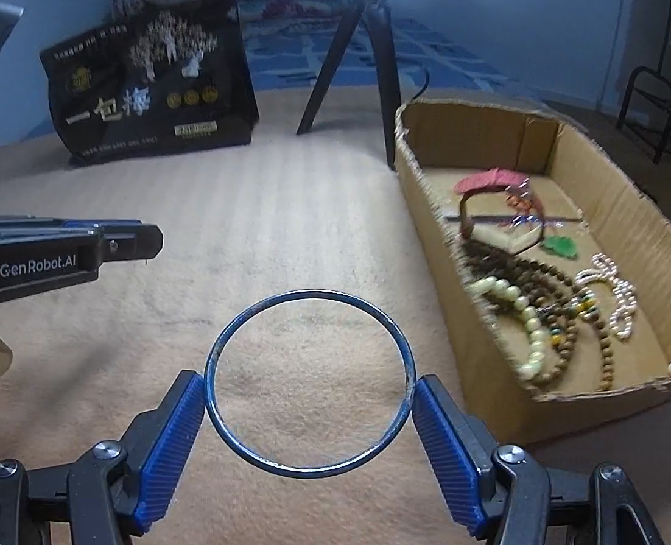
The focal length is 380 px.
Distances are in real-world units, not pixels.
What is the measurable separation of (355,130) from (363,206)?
0.474 feet

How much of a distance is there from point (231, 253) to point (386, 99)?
19.9 centimetres

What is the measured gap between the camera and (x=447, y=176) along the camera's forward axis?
0.308m

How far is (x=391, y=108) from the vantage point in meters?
0.316

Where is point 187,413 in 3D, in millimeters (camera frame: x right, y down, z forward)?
(-42, 41, 96)

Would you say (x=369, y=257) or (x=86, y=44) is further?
(x=86, y=44)

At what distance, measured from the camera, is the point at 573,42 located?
51.80 inches

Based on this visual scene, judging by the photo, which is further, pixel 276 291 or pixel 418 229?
pixel 418 229

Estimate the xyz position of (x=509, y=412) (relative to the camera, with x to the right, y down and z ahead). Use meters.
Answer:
(0.066, 0.051, 0.122)

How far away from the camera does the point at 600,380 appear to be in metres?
0.165

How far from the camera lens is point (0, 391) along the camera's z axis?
0.158 metres

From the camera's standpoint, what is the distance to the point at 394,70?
0.995ft

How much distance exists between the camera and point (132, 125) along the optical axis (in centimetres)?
34.1

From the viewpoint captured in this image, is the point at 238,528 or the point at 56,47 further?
the point at 56,47

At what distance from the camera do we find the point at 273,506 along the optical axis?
0.137 meters

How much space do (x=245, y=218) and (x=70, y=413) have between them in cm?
18.4

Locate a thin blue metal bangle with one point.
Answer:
(305,383)

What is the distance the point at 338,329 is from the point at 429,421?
10.5 cm
